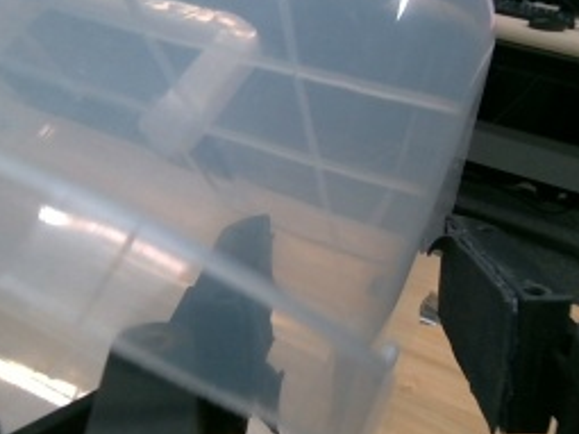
> Depth reading at the spot at pixel column 210, row 355?
Looks like 7 cm.
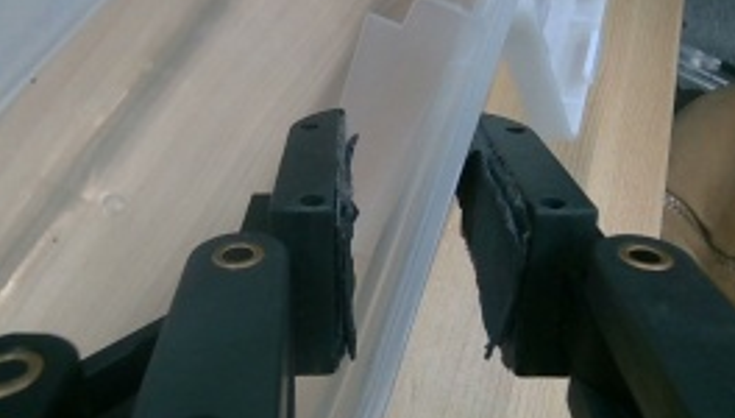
> Depth reading at the spot at pixel column 196, row 344?
Looks like 6 cm.
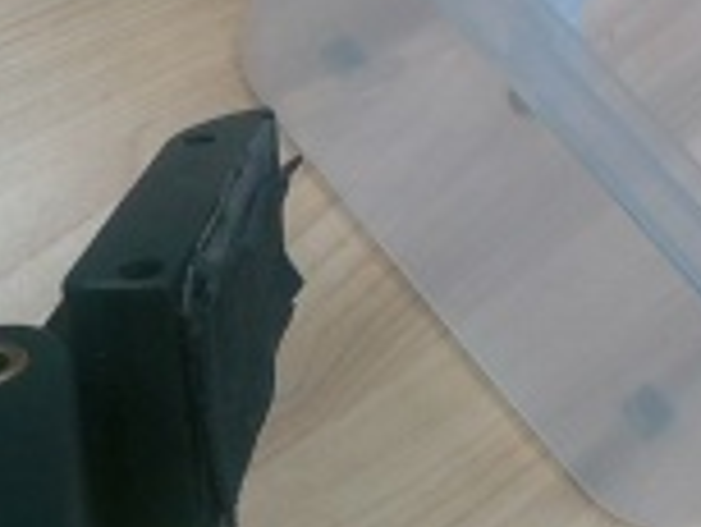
> Depth reading at the spot at pixel column 6, row 318?
Looks like 22 cm.
